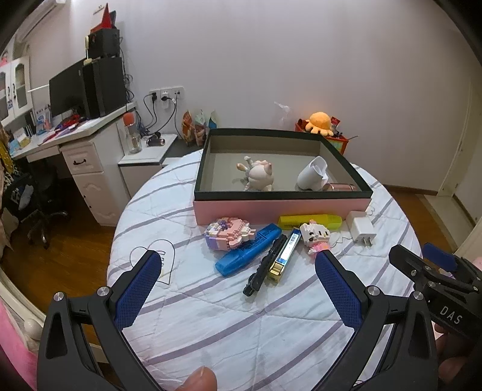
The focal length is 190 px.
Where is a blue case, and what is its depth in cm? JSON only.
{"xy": [241, 255], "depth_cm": 21.1}
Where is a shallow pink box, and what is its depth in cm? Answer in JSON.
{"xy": [220, 194], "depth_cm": 23.4}
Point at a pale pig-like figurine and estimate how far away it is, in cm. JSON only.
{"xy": [258, 173], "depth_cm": 28.2}
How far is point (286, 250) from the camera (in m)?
0.215
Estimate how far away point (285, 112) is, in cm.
99.9
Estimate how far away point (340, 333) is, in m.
0.139
